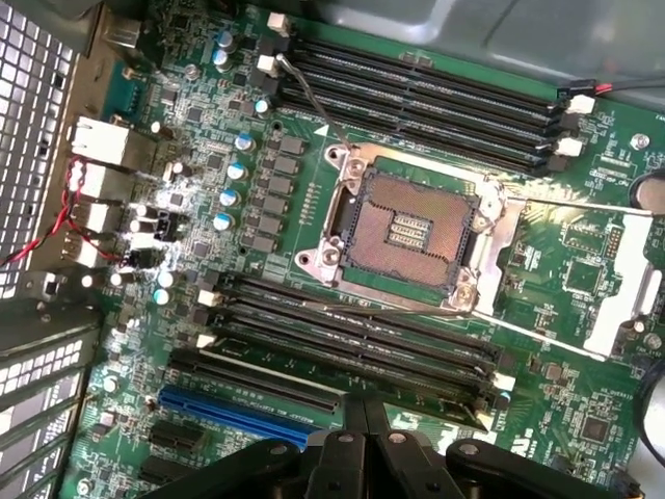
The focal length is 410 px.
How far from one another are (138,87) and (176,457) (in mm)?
196

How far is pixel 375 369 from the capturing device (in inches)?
8.29

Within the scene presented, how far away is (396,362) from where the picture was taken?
0.684 feet

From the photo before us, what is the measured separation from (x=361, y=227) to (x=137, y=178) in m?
0.120

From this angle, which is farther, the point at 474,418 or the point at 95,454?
the point at 95,454

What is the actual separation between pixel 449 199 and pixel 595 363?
0.113 m

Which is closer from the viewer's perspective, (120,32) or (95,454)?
(120,32)

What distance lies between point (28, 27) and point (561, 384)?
282 mm

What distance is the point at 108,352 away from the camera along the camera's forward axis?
218mm

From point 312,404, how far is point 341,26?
19.4 centimetres

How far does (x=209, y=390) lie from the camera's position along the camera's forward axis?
0.714ft

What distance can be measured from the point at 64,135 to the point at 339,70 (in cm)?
13.1

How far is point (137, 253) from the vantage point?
0.201 m

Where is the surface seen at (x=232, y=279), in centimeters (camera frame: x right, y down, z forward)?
(-4.9, 1.2, 20.0)

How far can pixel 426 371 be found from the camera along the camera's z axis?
0.208 meters

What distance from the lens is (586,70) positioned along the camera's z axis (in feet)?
0.616

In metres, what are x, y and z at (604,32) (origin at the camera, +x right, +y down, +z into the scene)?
(0.107, -0.087, 0.159)

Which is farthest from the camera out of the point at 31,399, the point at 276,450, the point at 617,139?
the point at 617,139

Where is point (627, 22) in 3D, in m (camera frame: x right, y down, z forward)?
(0.109, -0.086, 0.150)

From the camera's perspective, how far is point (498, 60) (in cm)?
19.9

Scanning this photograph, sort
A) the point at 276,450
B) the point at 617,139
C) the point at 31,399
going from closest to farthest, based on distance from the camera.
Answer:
the point at 276,450 → the point at 31,399 → the point at 617,139

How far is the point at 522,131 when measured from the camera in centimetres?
20.4

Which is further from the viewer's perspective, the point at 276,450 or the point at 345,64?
the point at 345,64
